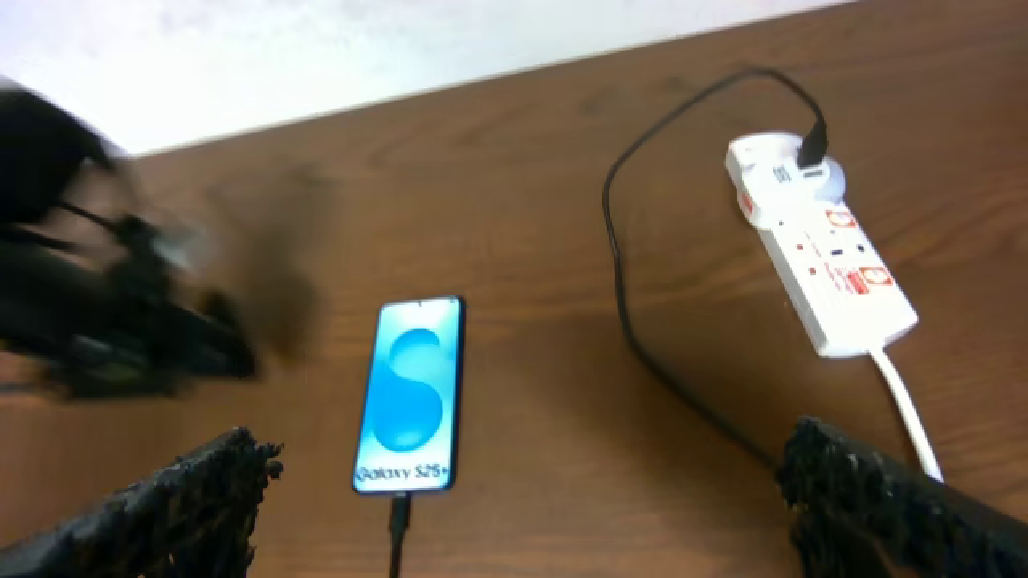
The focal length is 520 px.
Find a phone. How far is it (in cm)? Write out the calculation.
Location: (412, 402)
Endpoints: (403, 490), (415, 301)
Span in pixels = √((415 - 403)² + (490 - 301)²) = 189 px
Actual span ≈ 15.5 cm
Depth = focal length × actual span / span in pixels = 520 × 15.5 / 189 = 42.6 cm
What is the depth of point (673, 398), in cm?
36.3
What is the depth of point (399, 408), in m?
0.394
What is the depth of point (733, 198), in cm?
44.9
